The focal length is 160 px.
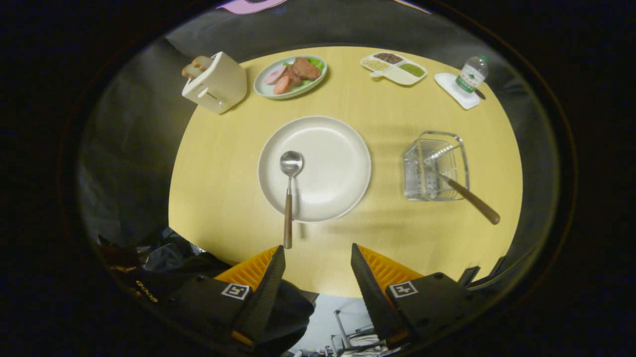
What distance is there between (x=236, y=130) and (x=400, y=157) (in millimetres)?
396

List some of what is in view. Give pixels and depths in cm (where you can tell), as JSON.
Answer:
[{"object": "fork", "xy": [472, 201]}, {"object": "round tabletop", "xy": [223, 198], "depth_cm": 33.1}, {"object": "spoon", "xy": [288, 198], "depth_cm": 27.2}, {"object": "plate", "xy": [328, 148], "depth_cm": 29.9}, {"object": "wire cutlery holder", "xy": [417, 186]}]

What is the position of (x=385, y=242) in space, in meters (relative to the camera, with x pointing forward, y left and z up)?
(0.255, -0.112, -0.116)

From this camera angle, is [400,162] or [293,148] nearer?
[400,162]

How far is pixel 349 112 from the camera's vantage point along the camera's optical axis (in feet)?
1.016

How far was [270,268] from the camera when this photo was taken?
10.1cm

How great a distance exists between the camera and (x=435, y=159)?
0.780ft

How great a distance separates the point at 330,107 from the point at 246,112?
22.7 cm

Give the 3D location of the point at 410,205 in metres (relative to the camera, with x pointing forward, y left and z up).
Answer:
(0.258, -0.160, -0.042)

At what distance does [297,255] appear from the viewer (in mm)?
279

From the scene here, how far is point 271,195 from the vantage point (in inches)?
11.55

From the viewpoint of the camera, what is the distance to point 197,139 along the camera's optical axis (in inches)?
15.70

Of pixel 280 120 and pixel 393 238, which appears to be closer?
pixel 393 238

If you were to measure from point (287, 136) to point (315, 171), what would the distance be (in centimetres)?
10.3

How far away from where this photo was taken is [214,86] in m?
0.265

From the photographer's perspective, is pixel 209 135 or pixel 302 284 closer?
pixel 302 284

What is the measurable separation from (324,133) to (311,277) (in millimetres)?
327

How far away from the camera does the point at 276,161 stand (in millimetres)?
312
